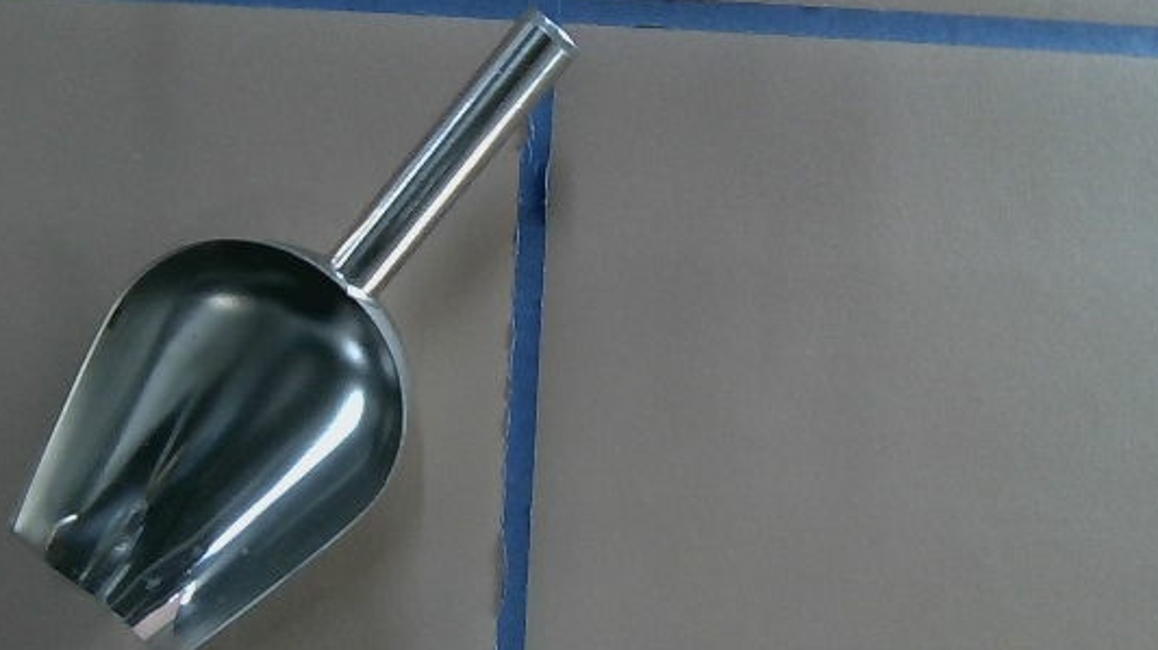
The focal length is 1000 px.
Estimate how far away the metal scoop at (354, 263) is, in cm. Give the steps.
Real size ≈ 22.9 cm
Edges: (93, 592), (549, 19)
Apparent size = √((549 - 93)² + (592 - 19)²) = 732 px
Depth = focal length × real size / apparent size = 1000 × 22.9 / 732 = 31.3 cm
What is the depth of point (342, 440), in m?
0.312
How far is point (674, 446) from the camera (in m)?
0.344
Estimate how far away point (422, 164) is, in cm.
28.9
